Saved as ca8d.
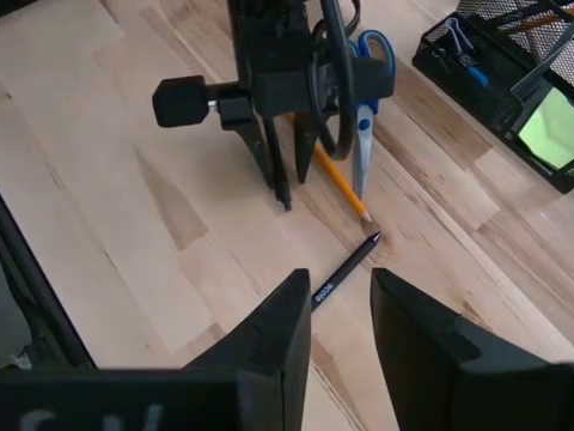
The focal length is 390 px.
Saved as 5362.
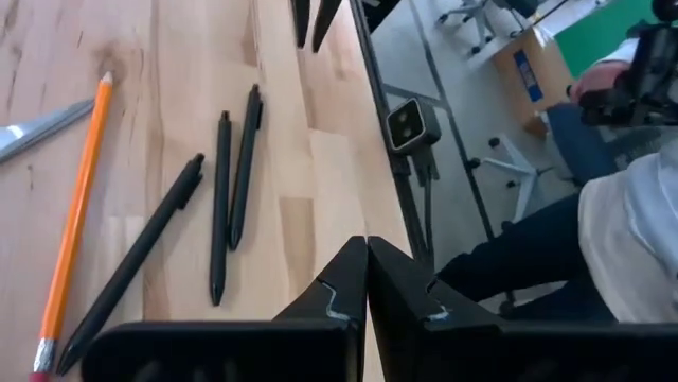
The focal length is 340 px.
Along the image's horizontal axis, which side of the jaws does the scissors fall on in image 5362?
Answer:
Left.
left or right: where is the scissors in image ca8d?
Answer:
Right.
